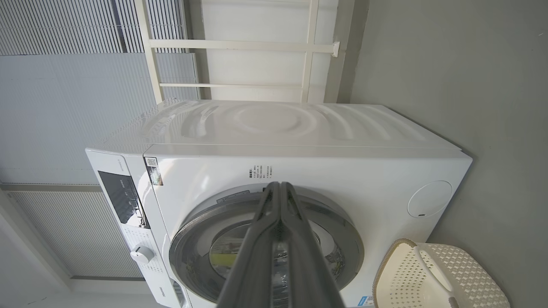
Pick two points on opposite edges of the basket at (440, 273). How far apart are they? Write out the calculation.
Physical size ≈ 22.9 cm
Edges: (377, 273), (486, 273)
Size in the image = 486 − 377 = 109 px
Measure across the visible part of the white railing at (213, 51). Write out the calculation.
Physical size ≈ 85.0 cm
Edges: (144, 51), (338, 51)
Size in the image = 338 − 144 = 194 px
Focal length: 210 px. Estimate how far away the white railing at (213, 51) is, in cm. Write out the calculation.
Depth = focal length × physical size ÷ size in the image = 210 × 85.0 ÷ 194 = 92.0 cm
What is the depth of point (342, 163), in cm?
38.4
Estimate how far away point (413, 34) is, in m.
0.59
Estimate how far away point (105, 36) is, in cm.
90.8
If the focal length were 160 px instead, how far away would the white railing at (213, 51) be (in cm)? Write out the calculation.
Depth = focal length × physical size ÷ size in the image = 160 × 85.0 ÷ 194 = 70.1 cm
